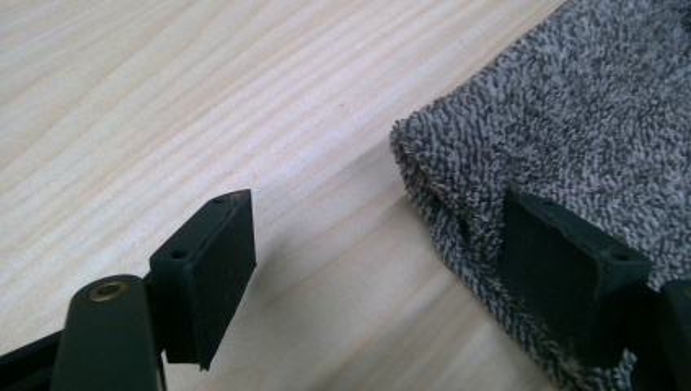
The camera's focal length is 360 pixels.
Out of the towel at <572, 132> and pixel <106, 39>, the one further from the camera is pixel <106, 39>.
Pixel <227, 264> is at a depth of 7.6cm.
The segment joining pixel <227, 264> and the towel at <572, 132> has a length of 9.5cm.
In this image, the depth of pixel <233, 65> is roughly 13.7cm.
The nearer to the camera, of pixel <274, 132> and pixel <594, 289>, is pixel <594, 289>.
Comparing how far pixel <183, 132> and pixel <338, 321> are from the camera, the nearer is pixel <338, 321>.
A string stretched from pixel <594, 289> to pixel <106, 39> would measure 18.1cm.
